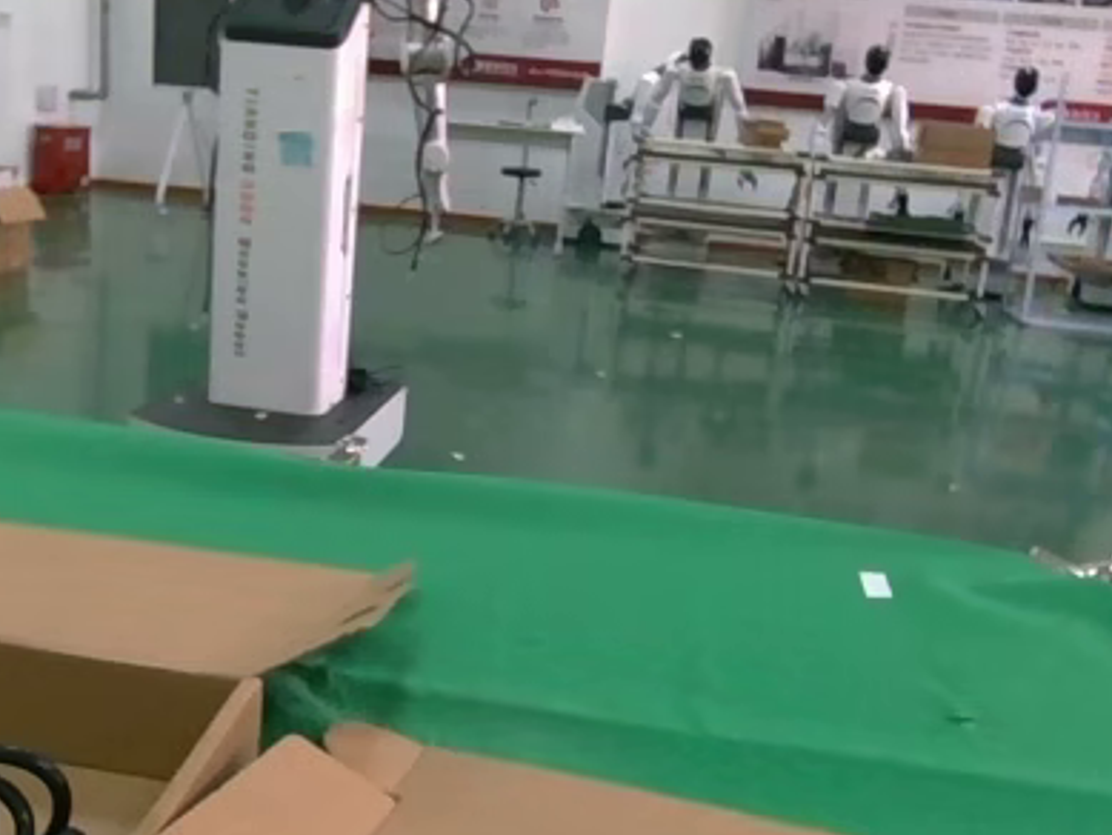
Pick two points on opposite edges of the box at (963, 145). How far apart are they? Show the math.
Real size: about 36.3 cm
Endpoints: (918, 140), (989, 149)
Size in pixels = sqrt((989 - 918)^2 + (149 - 140)^2) = 72 px
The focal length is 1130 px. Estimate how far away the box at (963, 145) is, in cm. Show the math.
Distance = focal length * real size / size in pixels = 1130 * 36.3 / 72 = 569.7 cm
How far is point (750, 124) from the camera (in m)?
6.180
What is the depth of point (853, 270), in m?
6.093
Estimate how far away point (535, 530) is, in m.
0.748
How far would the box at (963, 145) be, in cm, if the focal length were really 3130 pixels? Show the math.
Distance = focal length * real size / size in pixels = 3130 * 36.3 / 72 = 1578.0 cm
